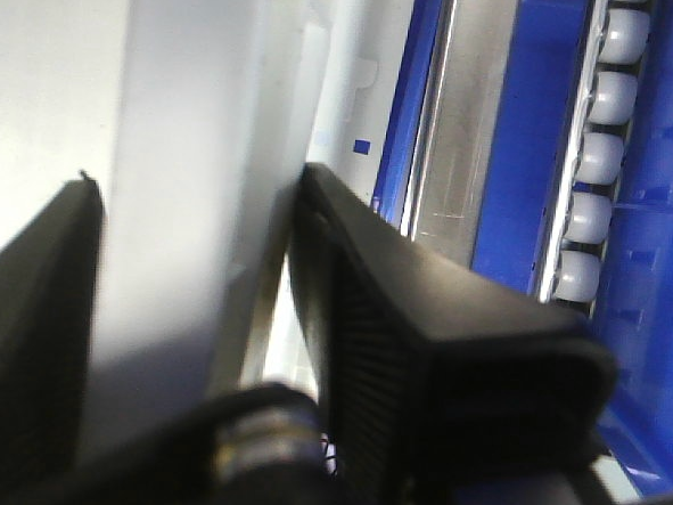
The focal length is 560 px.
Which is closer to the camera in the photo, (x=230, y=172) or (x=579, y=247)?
(x=230, y=172)

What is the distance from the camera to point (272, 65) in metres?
0.088

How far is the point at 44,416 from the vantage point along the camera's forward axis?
0.079 metres

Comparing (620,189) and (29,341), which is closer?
(29,341)

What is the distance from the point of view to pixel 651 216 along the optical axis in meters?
0.273

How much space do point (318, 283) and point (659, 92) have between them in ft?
0.849

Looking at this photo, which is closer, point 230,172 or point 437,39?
point 230,172

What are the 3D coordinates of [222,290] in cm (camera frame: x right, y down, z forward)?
(-1.7, 0.6, 8.6)

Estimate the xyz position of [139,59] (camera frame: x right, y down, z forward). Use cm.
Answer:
(-2.8, -2.8, 8.1)

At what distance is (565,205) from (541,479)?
273mm

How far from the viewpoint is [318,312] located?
0.102 m

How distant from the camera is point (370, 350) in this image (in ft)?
0.245

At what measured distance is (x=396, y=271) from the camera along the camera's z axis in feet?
0.259

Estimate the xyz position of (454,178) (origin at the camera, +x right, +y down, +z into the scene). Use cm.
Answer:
(5.8, -3.6, 27.7)

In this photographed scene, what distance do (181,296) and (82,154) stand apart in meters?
0.237

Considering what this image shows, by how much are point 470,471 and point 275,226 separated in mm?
60

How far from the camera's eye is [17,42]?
0.282 metres

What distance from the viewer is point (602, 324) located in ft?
1.026

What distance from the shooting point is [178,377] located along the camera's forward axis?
0.269ft

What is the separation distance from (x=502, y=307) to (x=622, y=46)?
0.296 m

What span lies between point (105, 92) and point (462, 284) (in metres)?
0.262
